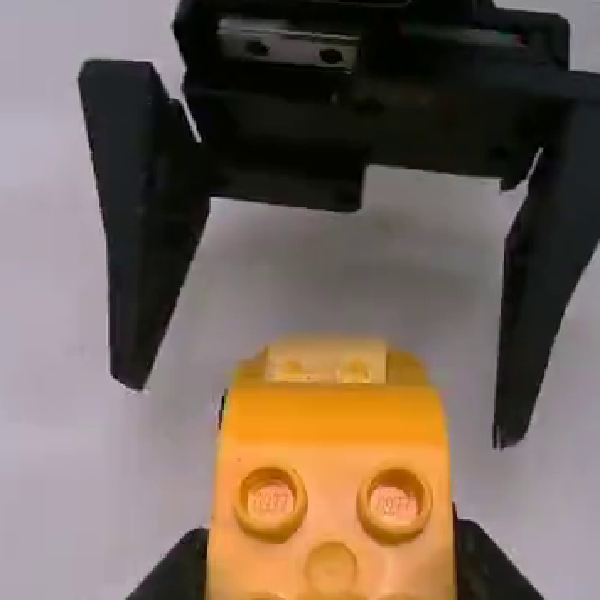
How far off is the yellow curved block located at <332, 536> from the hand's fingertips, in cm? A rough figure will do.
1 cm
